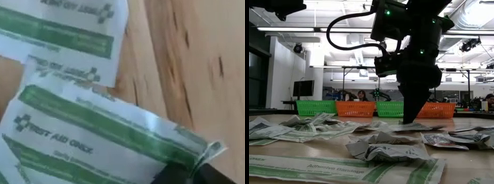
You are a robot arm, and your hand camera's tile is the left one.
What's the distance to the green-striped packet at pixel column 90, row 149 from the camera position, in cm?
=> 8.8 centimeters
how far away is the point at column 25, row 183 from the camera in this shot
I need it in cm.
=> 9.0 centimeters
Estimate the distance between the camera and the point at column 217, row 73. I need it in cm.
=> 8.3 centimeters
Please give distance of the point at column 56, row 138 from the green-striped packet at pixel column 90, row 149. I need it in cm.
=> 1.0 centimeters
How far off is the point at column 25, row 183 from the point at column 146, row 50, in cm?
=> 5.1 centimeters
